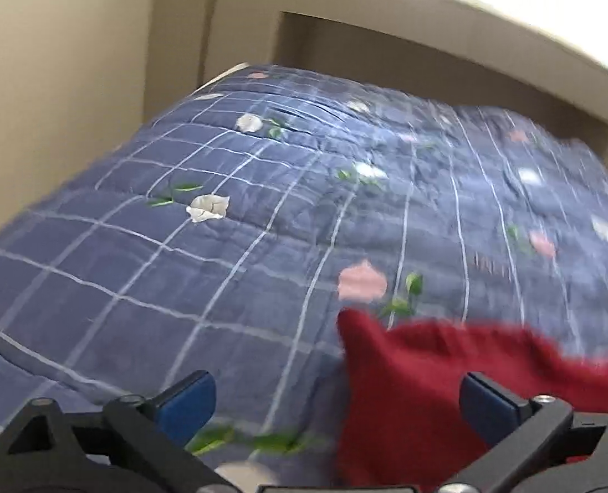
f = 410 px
**Is pixel (x=477, y=273) further back in the scene than pixel (x=343, y=298)? Reply YES or NO.**
YES.

**Give me the range from the camera to pixel (x=384, y=143). Answer in centimeters.**
65.4 centimeters.

**Could you tell me how far apart pixel (x=539, y=69) and pixel (x=202, y=0) really are, in centimeters?**
128.7 centimeters.

**the depth at pixel (x=202, y=0), in centimeters?**
135.5 centimeters.

**Which is closer to where the photo was taken from, pixel (x=539, y=69) or pixel (x=538, y=176)?**
Pixel (x=538, y=176).

**I want to know how far pixel (x=378, y=24) is from the camera. Answer in centimeters.**
129.8 centimeters.

